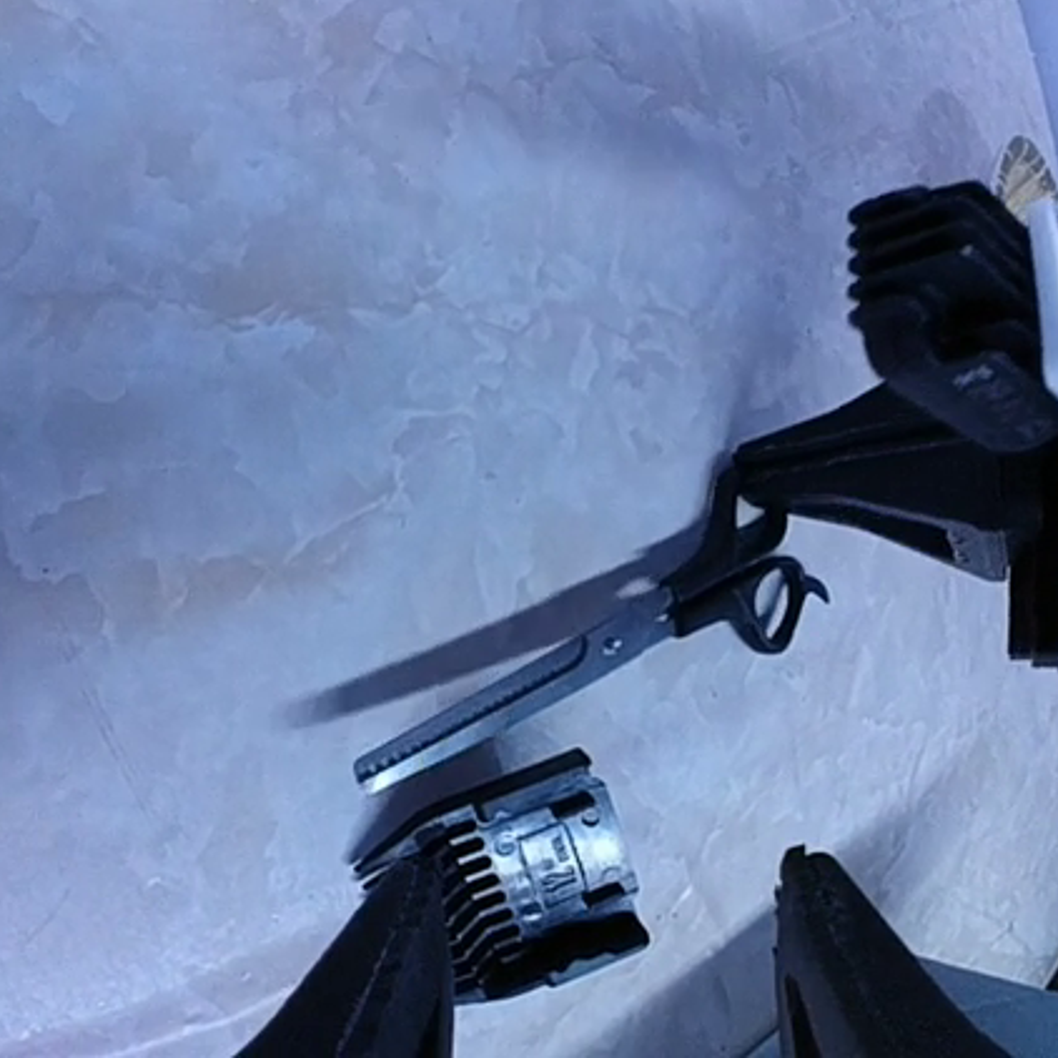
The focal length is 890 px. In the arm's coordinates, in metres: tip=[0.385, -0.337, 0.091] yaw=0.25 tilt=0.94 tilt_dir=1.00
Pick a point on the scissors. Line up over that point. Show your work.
Scissors: at (745, 587)
Going straight down, the gripper lands at: (299, 777)
Error right in the image ≈ 0.125 m
Error up in the image ≈ 0.033 m
Image right, in the arm's axes = (cos(yaw), sin(yaw)) = (cos(0.25), sin(0.25)) = (0.969, 0.247)
Image up, in the arm's axes = (-sin(yaw), cos(yaw)) = (-0.247, 0.969)
Move = error right × image right + error up × image up = 0.125 × (0.969, 0.247) + 0.033 × (-0.247, 0.969) = (0.113, 0.063) m
Target = tip + move = (0.385, -0.337) + (0.113, 0.063) = (0.498, -0.274) m
Length of the move = √(0.113² + 0.063²) = 0.129 m
Lined up to begin with (within 0.02 m)? 0.129 ≥ 0.02, so no
